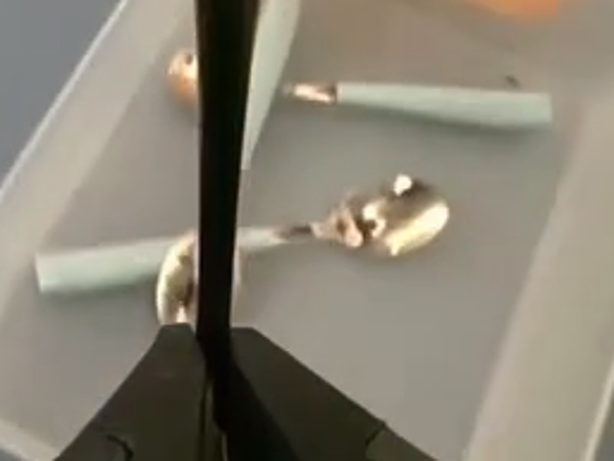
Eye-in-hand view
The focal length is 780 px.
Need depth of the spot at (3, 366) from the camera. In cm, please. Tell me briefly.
Measured from the camera, the spot at (3, 366) is 26.1 cm away.

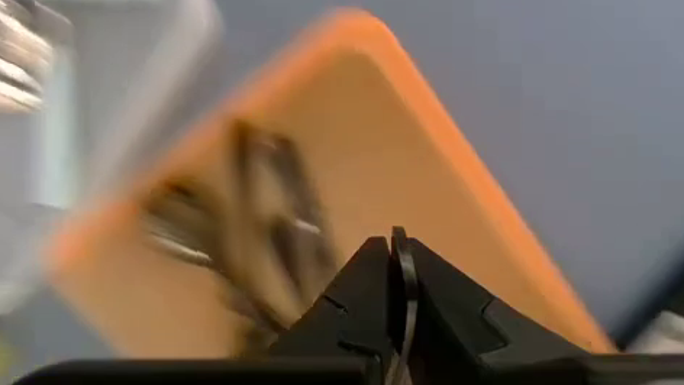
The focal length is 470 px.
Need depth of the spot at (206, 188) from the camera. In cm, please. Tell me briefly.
Measured from the camera, the spot at (206, 188) is 26.9 cm away.

